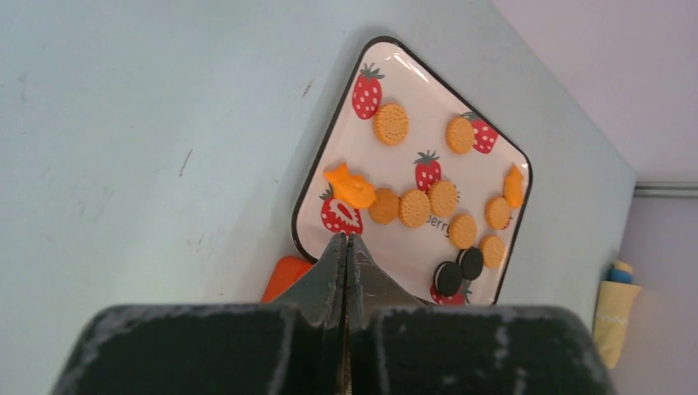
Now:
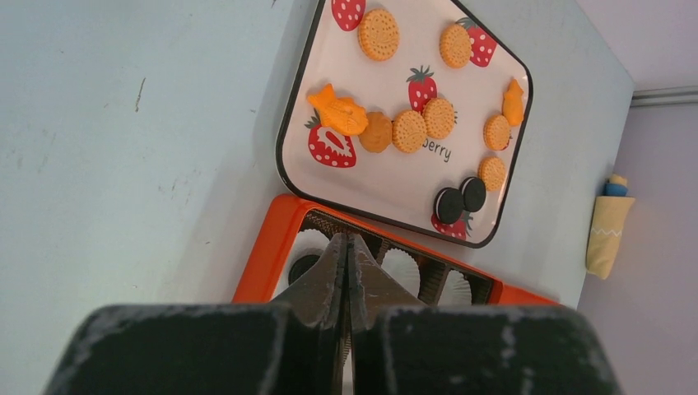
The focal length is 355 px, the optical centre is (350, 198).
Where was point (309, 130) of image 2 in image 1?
[323, 201]
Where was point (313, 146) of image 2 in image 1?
[325, 215]
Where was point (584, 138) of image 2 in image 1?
[586, 223]
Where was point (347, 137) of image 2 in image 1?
[356, 209]
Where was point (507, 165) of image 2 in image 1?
[506, 244]
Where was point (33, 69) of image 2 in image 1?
[108, 140]
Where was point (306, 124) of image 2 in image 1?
[321, 196]
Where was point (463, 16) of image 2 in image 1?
[467, 111]
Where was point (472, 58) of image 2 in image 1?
[475, 145]
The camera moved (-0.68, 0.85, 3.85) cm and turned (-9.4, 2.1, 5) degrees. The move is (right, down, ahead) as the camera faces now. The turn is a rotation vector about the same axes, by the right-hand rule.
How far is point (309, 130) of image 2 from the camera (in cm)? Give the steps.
Match in image 1: (323, 201)
Lens distortion: small
Corrected for the turn = (323, 201) rotated by (9.4, -2.1, -5) degrees = (307, 145)
Parallax in y = 145 − 130 = 15 px
Pixels from centre = 145 − 198 = -53 px
Depth = (focal length × move down − pixels from centre × move ahead) ÷ parallax = (355 × 0.85 − (-53) × 3.85) ÷ 15 = (301.75 − (-204.05)) ÷ 15 = 505.8 ÷ 15 = 33.7 cm
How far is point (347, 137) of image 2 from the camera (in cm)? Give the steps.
Match in image 1: (356, 209)
Lens distortion: small
Corrected for the turn = (356, 209) rotated by (9.4, -2.1, -5) degrees = (341, 151)
Parallax in y = 151 − 137 = 14 px
Pixels from centre = 151 − 198 = -47 px
Depth = (focal length × move down − pixels from centre × move ahead) ÷ parallax = (355 × 0.85 − (-47) × 3.85) ÷ 14 = (301.75 − (-180.95)) ÷ 14 = 482.7 ÷ 14 = 34.5 cm
